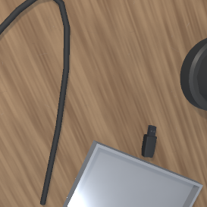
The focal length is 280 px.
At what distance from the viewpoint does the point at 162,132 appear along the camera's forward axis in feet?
1.199

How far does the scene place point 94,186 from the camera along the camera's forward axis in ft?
1.132

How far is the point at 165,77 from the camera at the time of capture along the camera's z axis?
13.89 inches

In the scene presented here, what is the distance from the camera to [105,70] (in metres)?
0.327

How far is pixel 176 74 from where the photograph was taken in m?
0.357

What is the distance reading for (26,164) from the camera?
31.5 cm

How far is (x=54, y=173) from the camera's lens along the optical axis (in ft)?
1.078

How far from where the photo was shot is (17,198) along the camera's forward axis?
1.044 feet

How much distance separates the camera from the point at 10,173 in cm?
31.1
